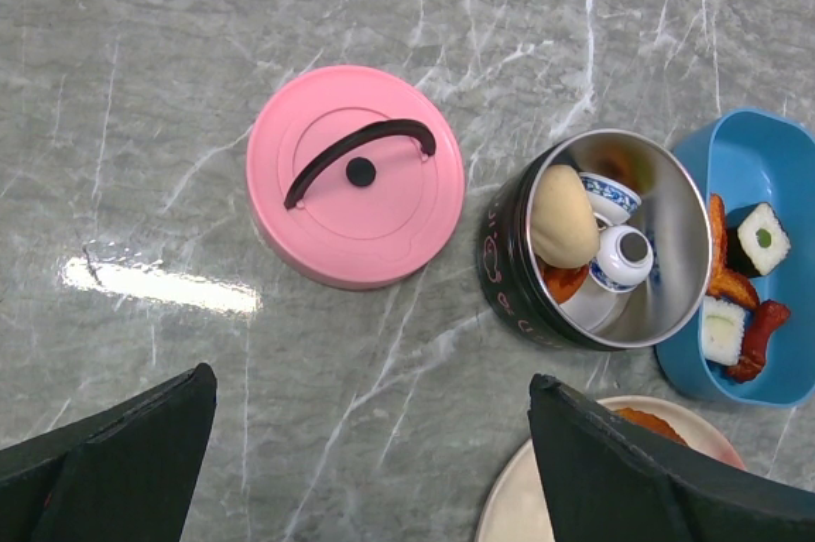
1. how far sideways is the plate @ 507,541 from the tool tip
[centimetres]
7 right
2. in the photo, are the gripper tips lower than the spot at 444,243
yes
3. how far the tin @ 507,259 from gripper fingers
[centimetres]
16
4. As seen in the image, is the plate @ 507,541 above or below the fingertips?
below
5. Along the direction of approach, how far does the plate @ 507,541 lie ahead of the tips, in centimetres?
2
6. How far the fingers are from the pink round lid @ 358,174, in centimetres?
18
